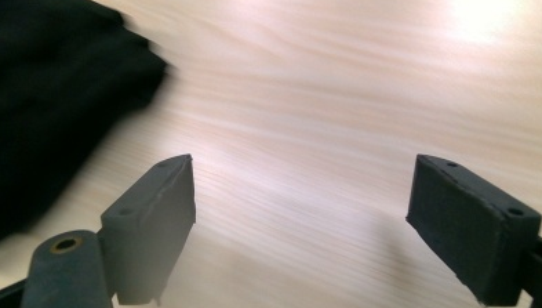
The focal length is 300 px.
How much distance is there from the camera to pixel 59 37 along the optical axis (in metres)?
0.212

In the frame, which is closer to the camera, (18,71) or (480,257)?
(480,257)

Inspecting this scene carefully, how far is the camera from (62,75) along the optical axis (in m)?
0.198

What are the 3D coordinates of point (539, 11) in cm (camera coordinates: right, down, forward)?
(16.1, -8.5, 17.6)

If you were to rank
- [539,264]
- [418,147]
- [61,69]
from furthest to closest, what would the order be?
1. [61,69]
2. [418,147]
3. [539,264]

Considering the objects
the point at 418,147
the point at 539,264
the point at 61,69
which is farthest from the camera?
the point at 61,69

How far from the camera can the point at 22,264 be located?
14.4 cm

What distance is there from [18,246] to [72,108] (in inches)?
3.18

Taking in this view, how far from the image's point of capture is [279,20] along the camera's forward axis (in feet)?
0.670

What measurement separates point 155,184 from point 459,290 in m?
0.120

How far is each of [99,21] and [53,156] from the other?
0.106m

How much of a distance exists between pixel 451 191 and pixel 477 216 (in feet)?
0.035

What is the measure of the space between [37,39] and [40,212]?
129mm

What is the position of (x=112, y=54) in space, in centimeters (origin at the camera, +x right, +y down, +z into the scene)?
(-10.6, -6.7, 20.1)

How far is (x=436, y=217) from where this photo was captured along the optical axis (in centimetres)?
8.2

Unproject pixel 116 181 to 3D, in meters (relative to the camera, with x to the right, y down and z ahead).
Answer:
(-0.083, 0.015, 0.162)

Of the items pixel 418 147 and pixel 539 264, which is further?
pixel 418 147

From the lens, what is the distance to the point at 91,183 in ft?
0.537

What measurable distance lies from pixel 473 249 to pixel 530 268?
10 millimetres

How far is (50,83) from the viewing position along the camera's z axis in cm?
19.6

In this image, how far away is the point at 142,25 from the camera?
8.87 inches

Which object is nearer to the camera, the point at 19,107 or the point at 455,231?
the point at 455,231

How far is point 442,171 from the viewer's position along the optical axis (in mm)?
82
